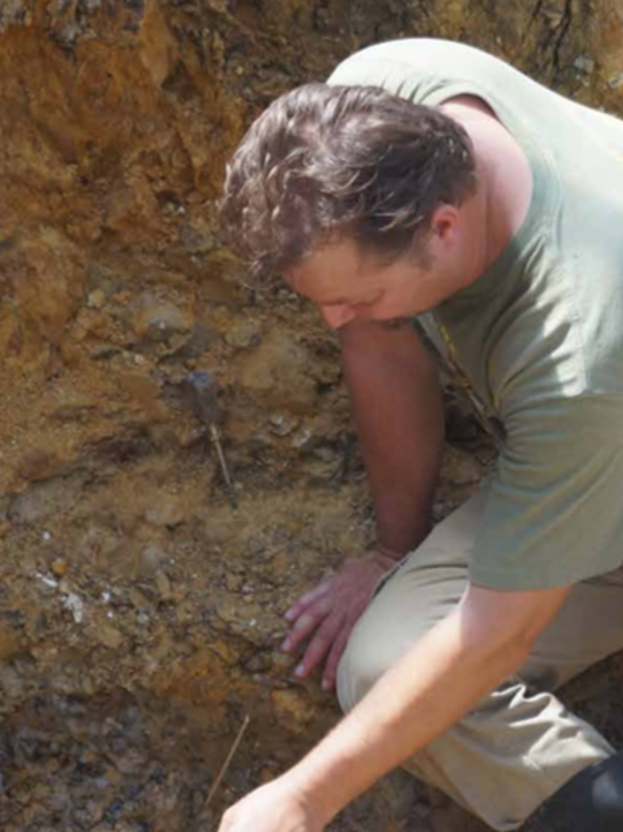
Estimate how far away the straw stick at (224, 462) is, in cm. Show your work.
Edges: (210, 422), (235, 503)
Real span ≈ 18.3 cm
Span in pixels = √((235 − 210)² + (503 − 422)²) = 85 px
Focal length ≈ 1570 px
Depth = focal length × real span / span in pixels = 1570 × 18.3 / 85 = 338.0 cm
